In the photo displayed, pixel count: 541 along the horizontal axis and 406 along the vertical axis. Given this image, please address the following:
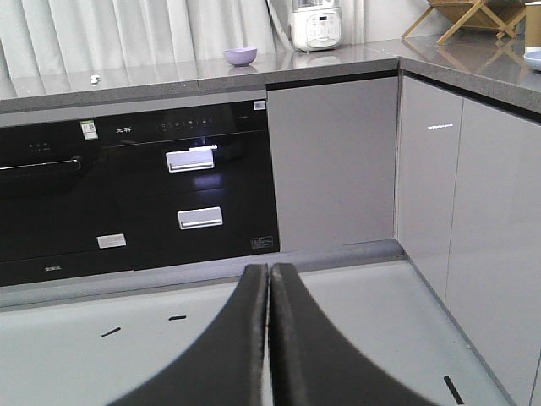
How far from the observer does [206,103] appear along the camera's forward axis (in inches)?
56.64

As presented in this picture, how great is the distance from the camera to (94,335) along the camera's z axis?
1508 mm

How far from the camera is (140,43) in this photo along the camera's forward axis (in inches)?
76.53

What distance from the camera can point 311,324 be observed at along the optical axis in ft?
0.280

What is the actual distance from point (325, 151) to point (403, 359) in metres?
0.724

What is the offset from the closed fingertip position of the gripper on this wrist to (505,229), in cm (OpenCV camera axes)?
(51.7, 5.7, 81.7)

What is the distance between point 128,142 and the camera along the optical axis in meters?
1.471

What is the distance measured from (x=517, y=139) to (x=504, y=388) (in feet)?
2.059

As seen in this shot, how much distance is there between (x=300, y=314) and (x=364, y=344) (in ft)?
4.463

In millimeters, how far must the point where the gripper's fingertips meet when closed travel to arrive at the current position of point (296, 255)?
1621

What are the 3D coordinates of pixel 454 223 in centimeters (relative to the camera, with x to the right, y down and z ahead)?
(51.0, 9.3, 117.7)

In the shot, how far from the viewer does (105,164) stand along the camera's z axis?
149.5 cm

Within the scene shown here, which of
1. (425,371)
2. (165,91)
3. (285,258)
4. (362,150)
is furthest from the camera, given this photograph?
(285,258)

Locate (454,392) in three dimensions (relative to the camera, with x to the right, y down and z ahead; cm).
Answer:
(49.3, 54.3, 114.1)

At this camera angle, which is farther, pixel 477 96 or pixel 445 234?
pixel 445 234

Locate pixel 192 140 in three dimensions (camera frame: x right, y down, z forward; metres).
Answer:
(-0.273, -0.174, 1.488)

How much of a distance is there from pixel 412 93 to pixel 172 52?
1.143 metres

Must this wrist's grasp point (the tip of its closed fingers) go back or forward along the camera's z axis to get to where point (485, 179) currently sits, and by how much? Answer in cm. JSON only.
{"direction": "forward", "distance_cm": 86.8}

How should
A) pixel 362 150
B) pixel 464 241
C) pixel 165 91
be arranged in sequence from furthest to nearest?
pixel 362 150 → pixel 165 91 → pixel 464 241

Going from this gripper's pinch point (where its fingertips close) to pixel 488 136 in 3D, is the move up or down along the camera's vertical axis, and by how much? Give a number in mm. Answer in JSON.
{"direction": "up", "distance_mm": 151}

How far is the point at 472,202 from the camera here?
1066mm

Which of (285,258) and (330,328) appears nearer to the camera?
(330,328)

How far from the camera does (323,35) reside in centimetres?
177.5

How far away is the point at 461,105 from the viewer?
1.062 m

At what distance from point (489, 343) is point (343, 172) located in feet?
2.390

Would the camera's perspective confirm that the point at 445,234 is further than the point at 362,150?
No

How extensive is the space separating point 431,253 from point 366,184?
0.363 meters
